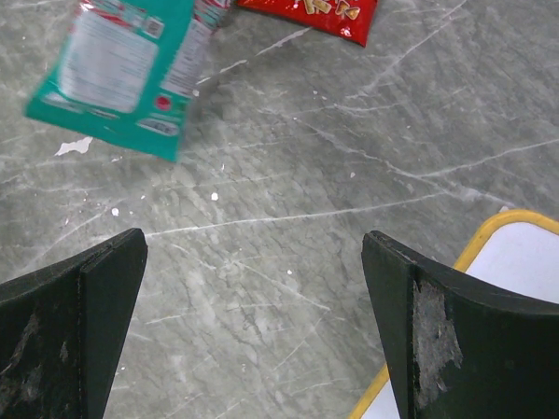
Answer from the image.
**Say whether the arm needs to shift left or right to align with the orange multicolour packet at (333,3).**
right

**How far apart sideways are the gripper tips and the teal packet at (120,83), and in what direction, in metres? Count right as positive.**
-0.108

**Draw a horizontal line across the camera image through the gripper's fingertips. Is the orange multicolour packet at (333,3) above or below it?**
above

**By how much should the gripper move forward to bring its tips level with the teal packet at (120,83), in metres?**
0.156

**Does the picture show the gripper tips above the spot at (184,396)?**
yes

